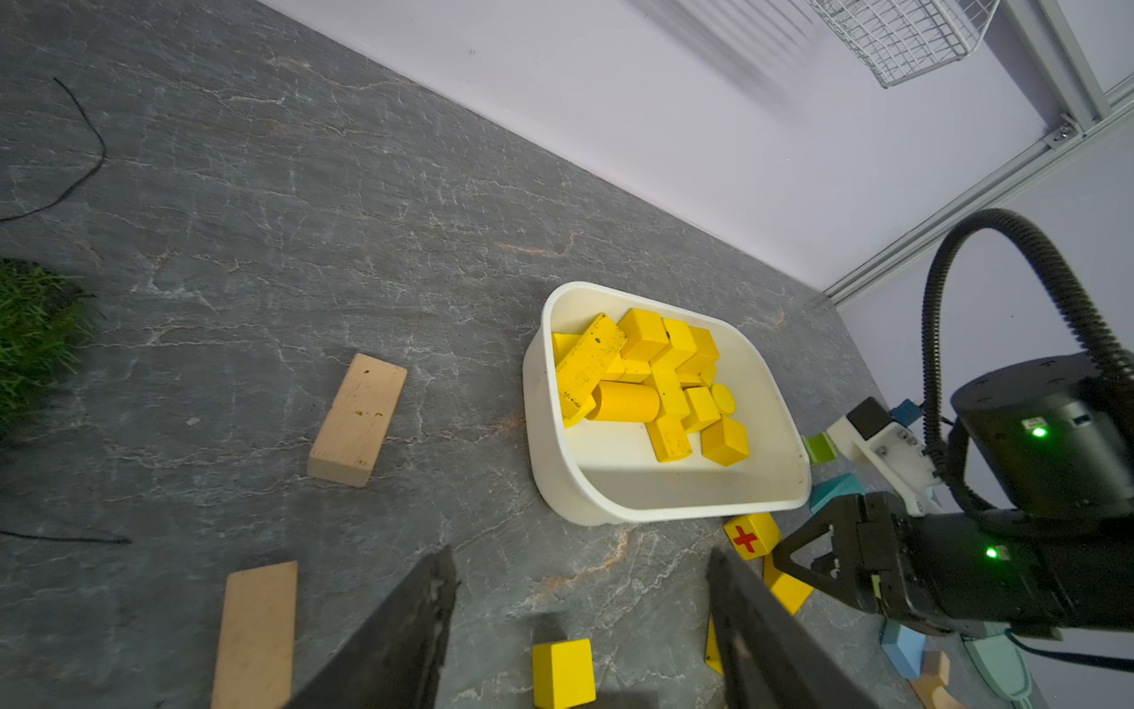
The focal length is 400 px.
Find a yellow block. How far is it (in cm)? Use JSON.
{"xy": [726, 436], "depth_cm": 35.3}
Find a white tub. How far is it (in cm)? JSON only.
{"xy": [628, 491], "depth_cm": 30.6}
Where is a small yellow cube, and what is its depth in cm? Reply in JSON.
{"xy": [703, 407], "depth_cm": 35.6}
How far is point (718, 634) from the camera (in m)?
0.089
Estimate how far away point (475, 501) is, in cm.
24.9
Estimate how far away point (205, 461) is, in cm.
19.3
